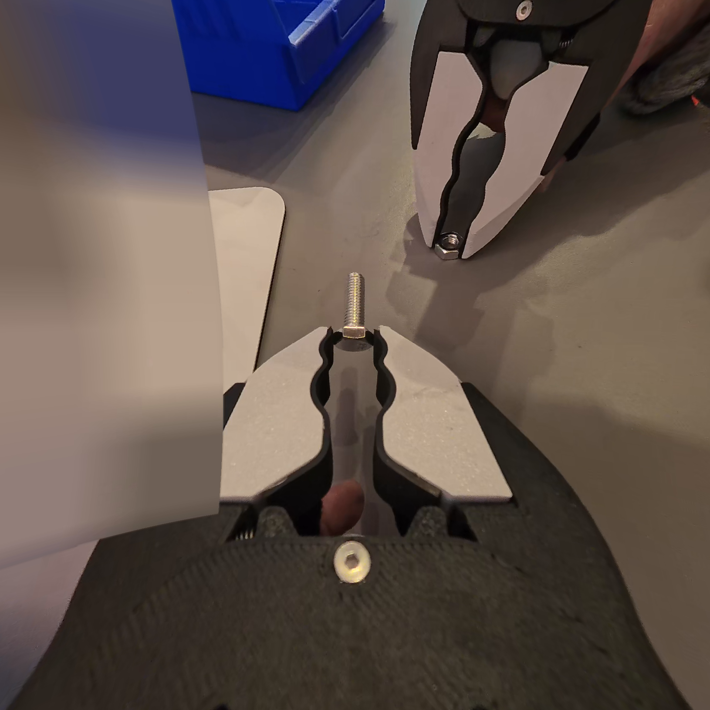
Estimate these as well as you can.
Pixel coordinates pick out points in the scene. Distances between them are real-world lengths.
[request] Give me the direct distance from the spot at pixel x=521, y=689 to the spot at pixel x=402, y=75. Reply in plain English.
[reply] I get 39.6 cm.
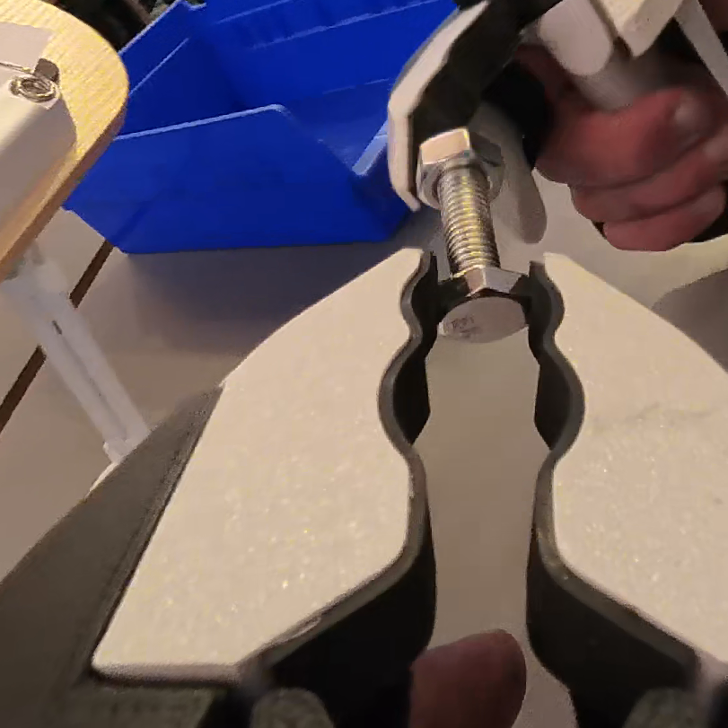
[request] Give me the direct distance from the spot at pixel x=106, y=540 to the spot at pixel x=328, y=602. Reply in plain English.
[reply] I get 2.5 cm.
